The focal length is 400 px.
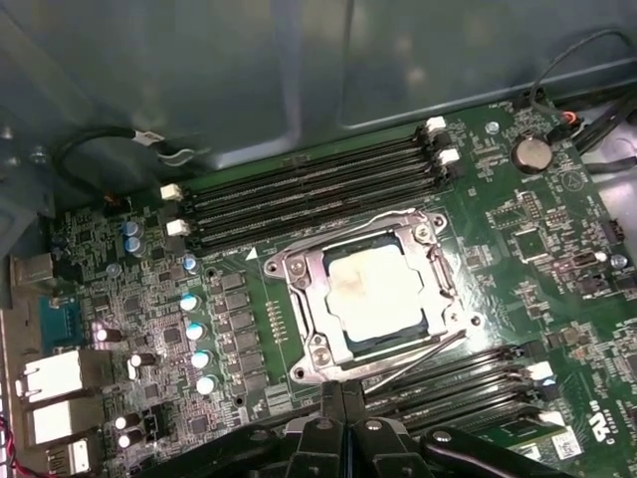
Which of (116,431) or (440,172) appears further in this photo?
(440,172)

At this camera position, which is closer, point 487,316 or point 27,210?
point 27,210

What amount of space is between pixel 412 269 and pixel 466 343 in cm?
4.7

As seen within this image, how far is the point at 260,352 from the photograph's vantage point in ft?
0.66

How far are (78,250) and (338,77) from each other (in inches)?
6.56

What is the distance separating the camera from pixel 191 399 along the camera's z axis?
0.644 feet

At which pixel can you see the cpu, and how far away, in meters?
(377,295), 0.202 meters

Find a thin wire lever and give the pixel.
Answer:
(439,348)

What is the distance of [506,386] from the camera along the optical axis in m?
0.19

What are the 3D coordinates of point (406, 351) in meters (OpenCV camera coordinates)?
(0.045, 0.054, 0.200)

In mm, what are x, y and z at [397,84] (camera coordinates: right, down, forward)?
(41, -82, 201)

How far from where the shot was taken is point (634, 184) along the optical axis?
0.803 feet

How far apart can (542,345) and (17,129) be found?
260 mm

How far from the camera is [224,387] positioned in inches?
7.79

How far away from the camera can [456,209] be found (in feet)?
0.73

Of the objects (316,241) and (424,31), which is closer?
(424,31)

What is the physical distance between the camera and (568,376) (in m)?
0.20

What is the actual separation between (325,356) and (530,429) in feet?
0.32

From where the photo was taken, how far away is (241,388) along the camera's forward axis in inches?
7.76
